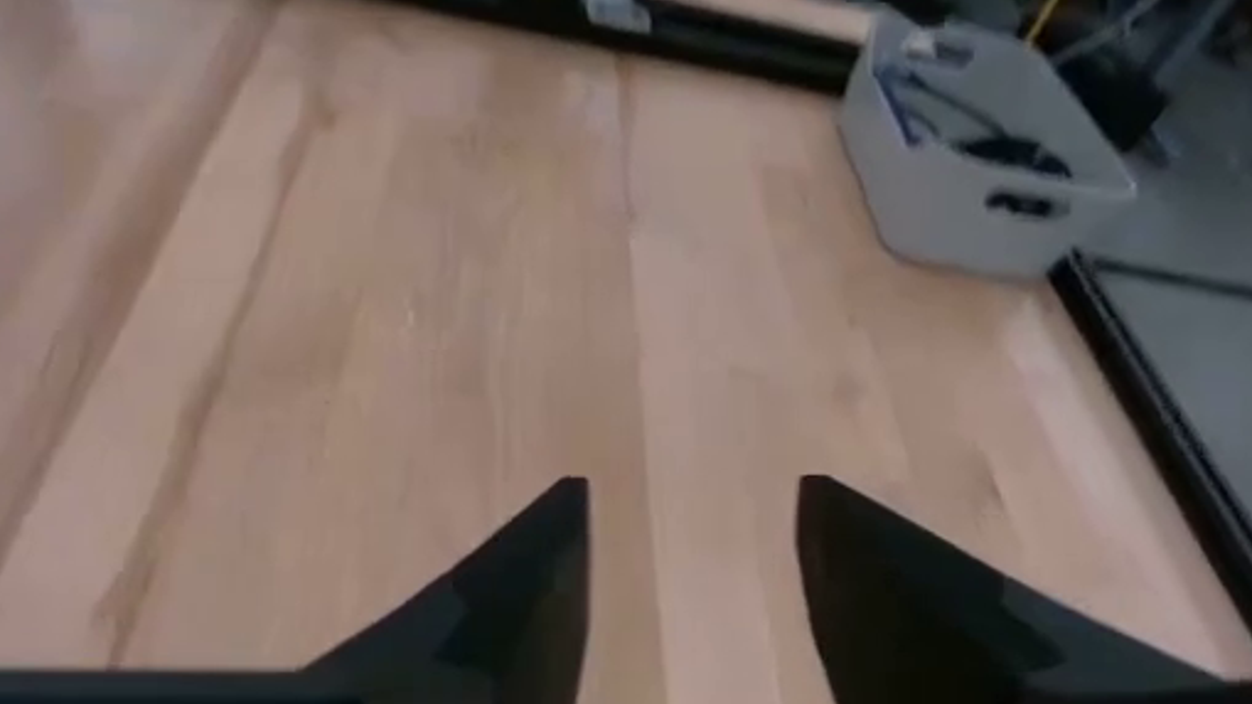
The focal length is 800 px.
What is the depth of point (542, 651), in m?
0.072
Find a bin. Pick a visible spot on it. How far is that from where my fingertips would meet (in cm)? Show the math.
Where the fingertips would meet: pixel (690, 507), depth ≈ 10.9 cm
Bin: pixel (943, 200), depth ≈ 48.1 cm
Ahead = object depth − fingertip depth = 48.1 − 10.9 = 37.2 cm
Right of the fingertips ≈ 18.9 cm
Down from the fingertips ≈ -12.2 cm
Distance = √(ahead² + right² + down²) = √(37.2² + 18.9² + (-12.2)²) = 43.5 cm
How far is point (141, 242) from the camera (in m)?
0.371
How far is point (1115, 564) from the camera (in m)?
0.388
